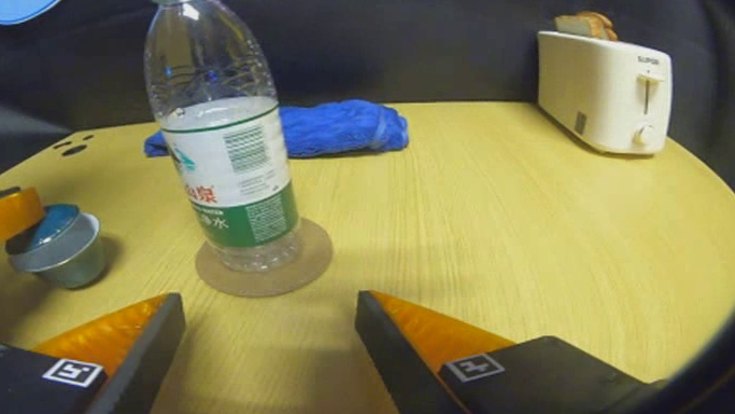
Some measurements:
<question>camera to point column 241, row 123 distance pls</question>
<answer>13.5 centimetres</answer>
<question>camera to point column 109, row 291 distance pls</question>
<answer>16.3 centimetres</answer>
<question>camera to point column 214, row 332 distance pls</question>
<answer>15.3 centimetres</answer>
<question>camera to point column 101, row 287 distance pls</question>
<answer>16.5 centimetres</answer>
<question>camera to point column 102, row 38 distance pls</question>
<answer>37.7 centimetres</answer>
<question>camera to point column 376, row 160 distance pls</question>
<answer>34.1 centimetres</answer>
